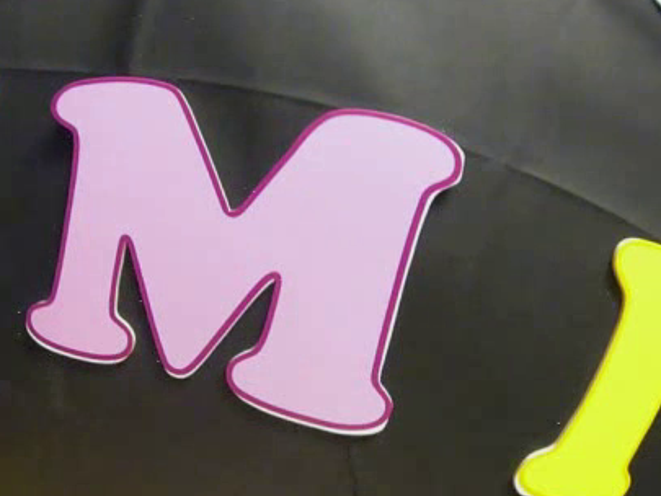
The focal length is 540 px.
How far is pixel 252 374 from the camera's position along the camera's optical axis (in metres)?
0.416

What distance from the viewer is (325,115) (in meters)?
0.409

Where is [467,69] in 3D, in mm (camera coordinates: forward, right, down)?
(408, 131, -171)

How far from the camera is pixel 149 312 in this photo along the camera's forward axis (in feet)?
1.381

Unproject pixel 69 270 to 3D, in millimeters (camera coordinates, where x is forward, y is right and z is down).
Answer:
(425, -232, 17)

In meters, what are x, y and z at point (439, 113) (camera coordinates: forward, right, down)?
(0.407, 0.098, -0.124)

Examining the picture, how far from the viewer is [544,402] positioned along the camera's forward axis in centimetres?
40.1

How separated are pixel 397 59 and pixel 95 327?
37.9cm

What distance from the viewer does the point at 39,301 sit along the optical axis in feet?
1.411

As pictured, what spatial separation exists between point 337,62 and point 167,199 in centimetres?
19.7

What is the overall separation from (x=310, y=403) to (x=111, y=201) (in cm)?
25.7

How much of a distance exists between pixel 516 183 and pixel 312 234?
0.178 m

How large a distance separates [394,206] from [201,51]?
0.696 feet

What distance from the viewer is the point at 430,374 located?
408 millimetres

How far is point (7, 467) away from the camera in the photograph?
44.7 centimetres

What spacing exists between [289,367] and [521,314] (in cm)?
20.1

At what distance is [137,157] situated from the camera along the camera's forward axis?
418 millimetres

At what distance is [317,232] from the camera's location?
410 mm
